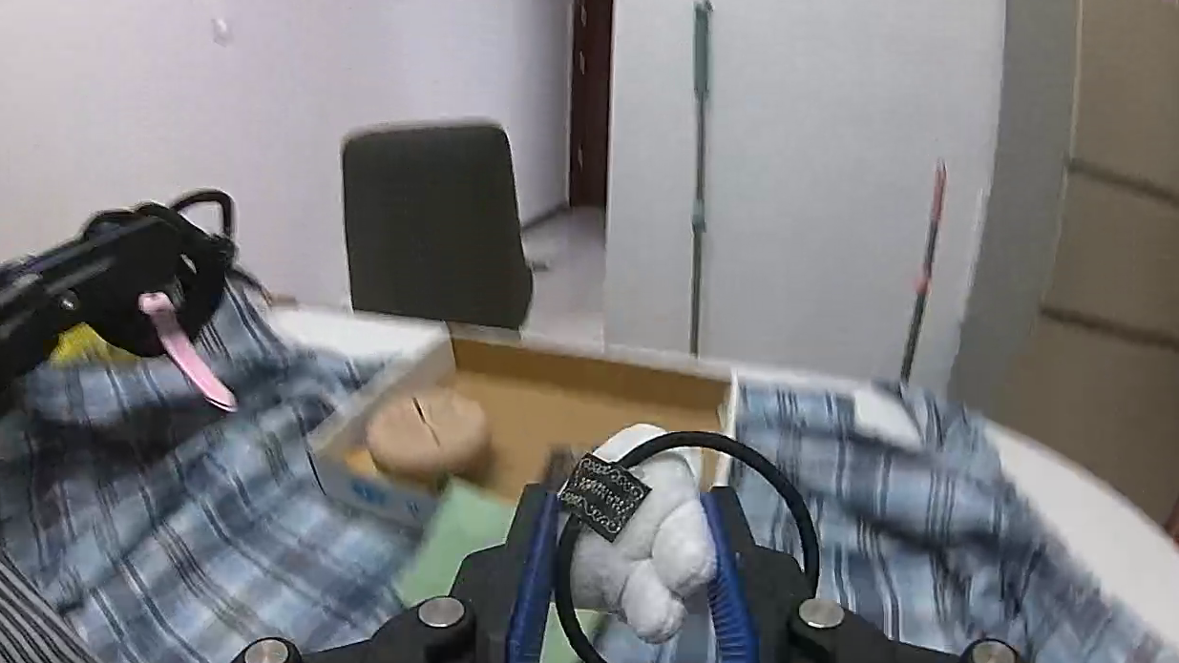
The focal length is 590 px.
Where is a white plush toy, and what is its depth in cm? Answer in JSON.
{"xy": [642, 577], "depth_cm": 10.7}
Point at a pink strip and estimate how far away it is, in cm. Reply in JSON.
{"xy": [158, 310], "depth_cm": 12.7}
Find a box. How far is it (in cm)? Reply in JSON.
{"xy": [540, 396], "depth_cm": 45.5}
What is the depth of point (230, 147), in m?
1.563
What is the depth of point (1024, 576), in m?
0.245
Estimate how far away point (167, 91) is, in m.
1.246
